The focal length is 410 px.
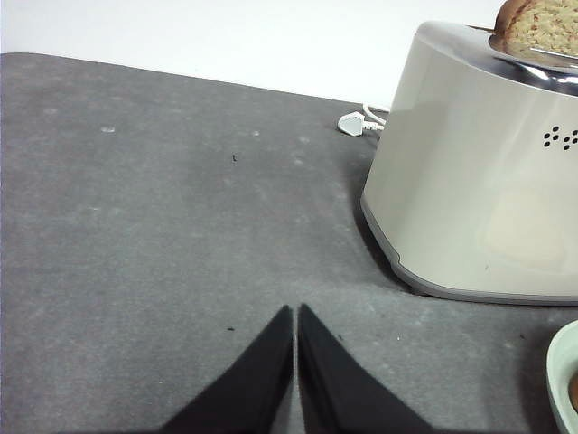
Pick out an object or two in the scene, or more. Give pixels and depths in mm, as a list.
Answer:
- toaster (479, 181): 263 mm

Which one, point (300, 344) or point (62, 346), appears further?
point (62, 346)

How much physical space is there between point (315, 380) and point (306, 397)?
2.1cm

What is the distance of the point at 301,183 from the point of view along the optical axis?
1.487ft

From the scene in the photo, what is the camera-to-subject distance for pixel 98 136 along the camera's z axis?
457 mm

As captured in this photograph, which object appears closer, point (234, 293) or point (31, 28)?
point (234, 293)

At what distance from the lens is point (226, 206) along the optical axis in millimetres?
388

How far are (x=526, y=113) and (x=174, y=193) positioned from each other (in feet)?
0.964

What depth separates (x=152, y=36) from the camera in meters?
0.652

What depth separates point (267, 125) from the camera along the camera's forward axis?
1.902ft

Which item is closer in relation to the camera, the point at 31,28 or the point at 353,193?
the point at 353,193

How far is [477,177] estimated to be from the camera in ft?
0.862

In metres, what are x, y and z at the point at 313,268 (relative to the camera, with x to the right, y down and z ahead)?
(0.015, 0.042, 0.335)

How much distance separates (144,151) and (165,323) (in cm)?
24.4

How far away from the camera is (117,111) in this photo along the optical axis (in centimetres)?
52.1

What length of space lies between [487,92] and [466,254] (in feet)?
0.366

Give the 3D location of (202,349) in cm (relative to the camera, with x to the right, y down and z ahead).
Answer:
(-5.7, 8.1, 25.2)

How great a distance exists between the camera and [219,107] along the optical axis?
23.66 inches
